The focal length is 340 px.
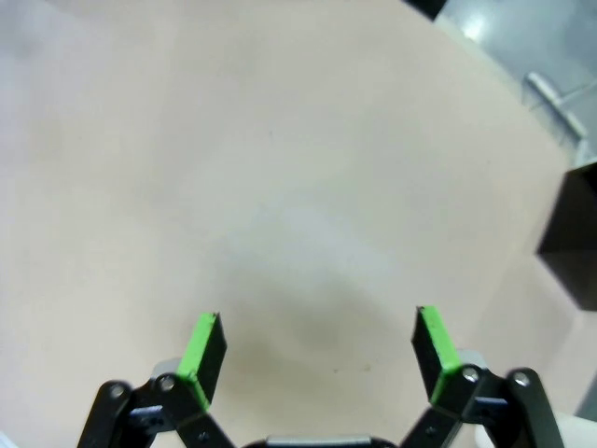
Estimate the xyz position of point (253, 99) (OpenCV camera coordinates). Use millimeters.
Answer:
(-37, -107, 260)

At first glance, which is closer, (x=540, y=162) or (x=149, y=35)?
(x=149, y=35)

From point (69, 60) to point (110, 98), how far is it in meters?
0.08

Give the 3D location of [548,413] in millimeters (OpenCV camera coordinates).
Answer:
(67, 49, 64)

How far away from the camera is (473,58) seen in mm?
293

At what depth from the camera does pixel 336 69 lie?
27.1cm

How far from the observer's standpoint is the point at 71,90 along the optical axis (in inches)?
9.52

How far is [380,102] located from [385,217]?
10.0 centimetres

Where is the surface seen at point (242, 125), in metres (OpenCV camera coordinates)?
(-0.045, -0.083, 0.257)

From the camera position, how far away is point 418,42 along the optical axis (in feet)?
0.94

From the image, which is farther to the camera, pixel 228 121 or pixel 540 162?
pixel 540 162

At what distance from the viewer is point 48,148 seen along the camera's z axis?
0.771ft

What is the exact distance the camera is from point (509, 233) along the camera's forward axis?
277 mm

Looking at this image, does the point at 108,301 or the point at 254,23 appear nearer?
the point at 108,301

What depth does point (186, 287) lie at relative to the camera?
240 millimetres

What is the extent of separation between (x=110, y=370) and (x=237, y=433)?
0.11 metres

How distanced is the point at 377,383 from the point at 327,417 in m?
0.05

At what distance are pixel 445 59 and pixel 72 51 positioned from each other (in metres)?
0.37

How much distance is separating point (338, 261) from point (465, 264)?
115 mm

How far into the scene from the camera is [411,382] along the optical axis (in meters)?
0.25

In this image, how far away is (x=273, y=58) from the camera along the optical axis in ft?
0.87
